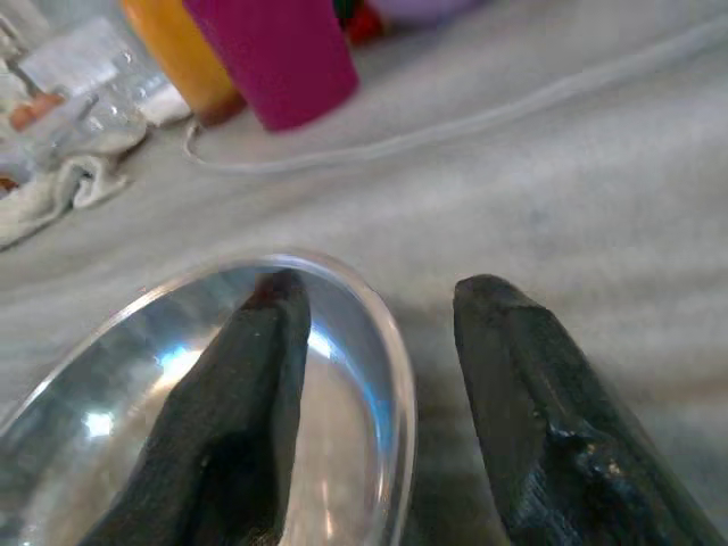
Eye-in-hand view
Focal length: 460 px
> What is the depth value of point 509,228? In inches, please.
About 5.9 in
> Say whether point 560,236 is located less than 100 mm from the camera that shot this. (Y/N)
N
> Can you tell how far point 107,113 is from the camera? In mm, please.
About 490 mm
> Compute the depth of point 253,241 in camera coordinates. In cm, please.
About 20.7 cm
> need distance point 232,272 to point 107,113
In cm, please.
About 41.7 cm
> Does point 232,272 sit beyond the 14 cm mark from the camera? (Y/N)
Y
